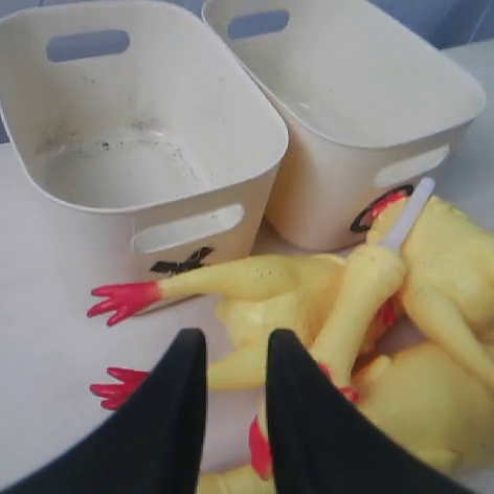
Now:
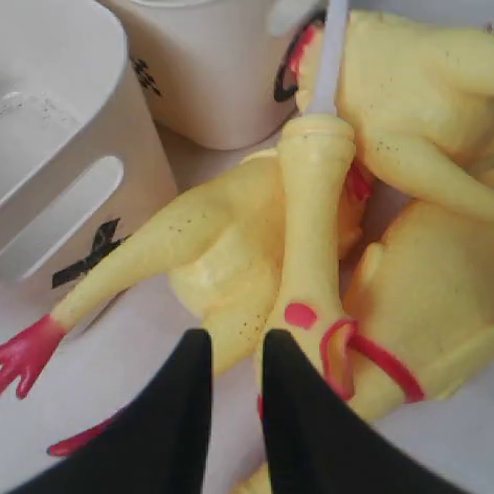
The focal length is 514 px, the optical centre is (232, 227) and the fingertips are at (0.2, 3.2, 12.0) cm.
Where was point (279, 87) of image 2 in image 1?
[357, 222]
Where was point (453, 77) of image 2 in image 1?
[489, 269]
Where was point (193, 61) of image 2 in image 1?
[311, 177]
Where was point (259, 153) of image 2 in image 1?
[328, 256]
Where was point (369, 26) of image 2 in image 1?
[442, 210]
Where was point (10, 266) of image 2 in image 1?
[144, 241]
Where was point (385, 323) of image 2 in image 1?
[372, 411]
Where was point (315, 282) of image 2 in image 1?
[339, 356]
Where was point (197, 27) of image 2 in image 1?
[331, 158]
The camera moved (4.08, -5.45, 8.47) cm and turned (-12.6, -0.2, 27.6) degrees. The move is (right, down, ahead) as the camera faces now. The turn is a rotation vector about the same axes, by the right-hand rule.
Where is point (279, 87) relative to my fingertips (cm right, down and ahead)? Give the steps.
Match in image 1: (357, 222)
Lens distortion: small
Without the rotation = (357, 222) rotated by (12.6, 0.2, -27.6) degrees = (319, 50)
Shift in x = 319 - 279 = 40 px
Pixels from centre = 319 - 232 = 87 px
Depth = (focal length * move right - pixels from centre * move ahead) / shift = (514 * 4.08 - 87 * 8.47) / 40 = (2097.12 - 736.89) / 40 = 1360.23 / 40 = 34.0 cm
Right of the camera = (x - centre x) * depth / focal length = (279 - 232) * 34.0 / 514 = 3.1 cm
Down from the camera = (y - centre y) * depth / focal length = (87 - 227) * 34.0 / 514 = -9.3 cm
From the fingertips = (right, down, depth) - fingertips = (3.1, -9.3, 34.0) - (0.2, 3.2, 12.0) = (2.9, -12.5, 22.0) cm
Between the fingers? no
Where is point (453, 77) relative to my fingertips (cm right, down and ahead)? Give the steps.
Match in image 1: (489, 269)
Lens distortion: small
Without the rotation = (489, 269) rotated by (12.6, 0.2, -27.6) degrees = (462, 30)
Shift in y = 30 - 77 = -47 px
Pixels from centre = 30 - 227 = -197 px
Depth = (focal length * move down - pixels from centre * move ahead) / shift = (514 * (-5.45) - (-197) * 8.47) / (-47) = (-2801.3 - (-1668.59)) / (-47) = -1132.71 / (-47) = 24.1 cm
Right of the camera: about 10.2 cm
Down from the camera: about -6.9 cm
From the fingertips = (right, down, depth) - fingertips = (10.2, -6.9, 24.1) - (0.2, 3.2, 12.0) = (10.0, -10.1, 12.1) cm
Between the fingers? no
